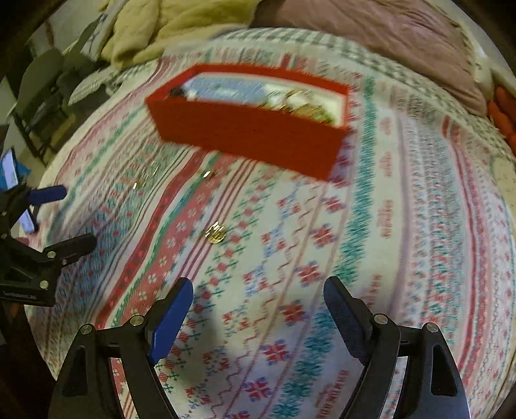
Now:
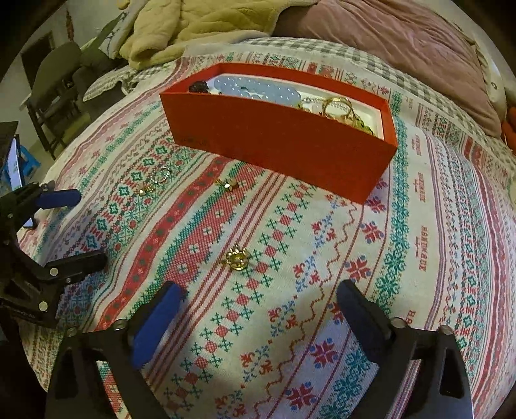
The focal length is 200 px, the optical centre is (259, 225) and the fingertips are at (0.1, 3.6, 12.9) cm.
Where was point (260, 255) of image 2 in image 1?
[234, 228]
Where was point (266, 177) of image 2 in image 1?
[239, 164]
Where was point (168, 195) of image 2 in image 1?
[158, 187]
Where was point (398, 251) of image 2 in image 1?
[361, 220]
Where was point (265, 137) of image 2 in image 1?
[235, 131]
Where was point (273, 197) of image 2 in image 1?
[245, 181]
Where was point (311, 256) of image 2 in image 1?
[277, 226]
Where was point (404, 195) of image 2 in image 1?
[369, 172]
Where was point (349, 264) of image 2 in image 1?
[313, 232]
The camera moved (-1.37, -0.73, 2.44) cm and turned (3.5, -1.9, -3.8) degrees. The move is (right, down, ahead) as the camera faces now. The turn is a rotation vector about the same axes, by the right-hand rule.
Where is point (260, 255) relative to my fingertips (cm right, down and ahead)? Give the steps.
Match in image 1: (234, 228)
Lens distortion: small
With the camera's turn undone = (234, 228) rotated by (-3.5, 1.9, 3.8) degrees = (240, 239)
Disparity in x = 240 - 260 = -20 px
Pixels from centre = 240 - 259 = -19 px
Depth = (focal length × move right - pixels from centre × move ahead) / disparity = (200 × (-1.37) - (-19) × 2.44) / (-20) = (-274 - (-46.36)) / (-20) = -227.64 / (-20) = 11.4 cm
Right of the camera = (x - centre x) × depth / focal length = (260 - 259) × 11.4 / 200 = 0.1 cm
Down from the camera = (y - centre y) × depth / focal length = (255 - 225) × 11.4 / 200 = 1.7 cm
From the fingertips = (right, down, depth) - fingertips = (0.1, 1.7, 11.4) - (0.1, 3.6, 12.9) = (0.0, -1.9, -1.5) cm
If I closed now, would that point be between the fingertips? no
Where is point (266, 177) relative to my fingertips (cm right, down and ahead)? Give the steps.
Match in image 1: (239, 164)
Lens distortion: small
With the camera's turn undone = (239, 164) rotated by (-3.5, 1.9, 3.8) degrees = (250, 176)
Disparity in x = 250 - 266 = -16 px
Pixels from centre = 250 - 259 = -9 px
Depth = (focal length × move right - pixels from centre × move ahead) / disparity = (200 × (-1.37) - (-9) × 2.44) / (-16) = (-274 - (-21.96)) / (-16) = -252.04 / (-16) = 15.8 cm
Right of the camera = (x - centre x) × depth / focal length = (266 - 259) × 15.8 / 200 = 0.6 cm
Down from the camera = (y - centre y) × depth / focal length = (177 - 225) × 15.8 / 200 = -3.8 cm
From the fingertips = (right, down, depth) - fingertips = (0.6, -3.8, 15.8) - (0.1, 3.6, 12.9) = (0.5, -7.4, 2.9) cm
If I closed now, would that point be between the fingertips? no
